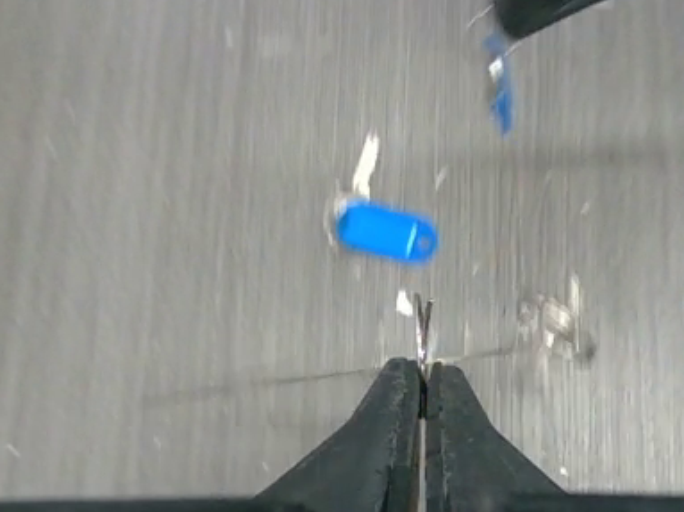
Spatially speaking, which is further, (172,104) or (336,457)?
(172,104)

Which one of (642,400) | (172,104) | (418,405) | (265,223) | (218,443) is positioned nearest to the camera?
(418,405)

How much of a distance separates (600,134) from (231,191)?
184 millimetres

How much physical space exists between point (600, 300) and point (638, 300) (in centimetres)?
1.7

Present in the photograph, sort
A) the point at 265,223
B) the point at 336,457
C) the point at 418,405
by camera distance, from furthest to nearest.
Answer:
the point at 265,223 → the point at 418,405 → the point at 336,457

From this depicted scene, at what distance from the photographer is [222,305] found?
14.92 inches

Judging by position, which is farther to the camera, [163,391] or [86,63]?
[86,63]

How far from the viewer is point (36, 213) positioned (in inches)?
16.22

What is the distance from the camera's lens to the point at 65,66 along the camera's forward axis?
432mm

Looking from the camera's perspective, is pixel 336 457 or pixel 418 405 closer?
pixel 336 457

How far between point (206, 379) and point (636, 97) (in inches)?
9.75

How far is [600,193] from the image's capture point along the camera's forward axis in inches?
14.05

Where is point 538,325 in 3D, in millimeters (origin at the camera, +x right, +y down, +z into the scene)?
(90, 32, 346)

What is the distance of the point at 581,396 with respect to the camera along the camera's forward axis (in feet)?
1.096

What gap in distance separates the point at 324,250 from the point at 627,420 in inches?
6.35

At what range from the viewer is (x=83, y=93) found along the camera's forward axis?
42.6 cm

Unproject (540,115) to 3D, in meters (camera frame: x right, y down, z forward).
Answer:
(0.097, -0.069, 0.373)

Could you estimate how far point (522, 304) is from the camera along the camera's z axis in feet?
1.150

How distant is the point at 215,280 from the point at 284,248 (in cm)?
3.7

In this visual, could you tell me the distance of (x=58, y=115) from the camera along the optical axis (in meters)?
0.425

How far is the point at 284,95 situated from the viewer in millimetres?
403

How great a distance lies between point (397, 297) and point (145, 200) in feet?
0.453

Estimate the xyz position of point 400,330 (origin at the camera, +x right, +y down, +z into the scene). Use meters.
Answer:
(0.028, 0.035, 0.358)
